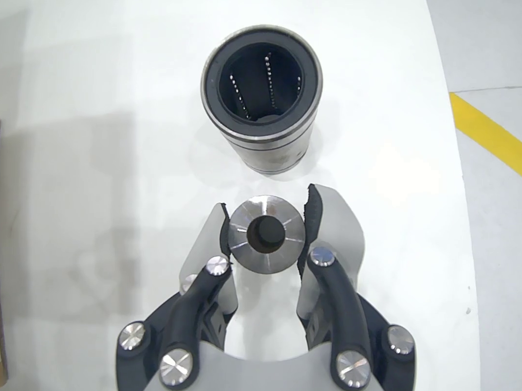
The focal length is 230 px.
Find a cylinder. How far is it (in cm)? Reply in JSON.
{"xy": [262, 78], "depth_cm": 11.6}
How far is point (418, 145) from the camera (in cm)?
15.0
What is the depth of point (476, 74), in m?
0.719
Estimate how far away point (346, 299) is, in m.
0.071
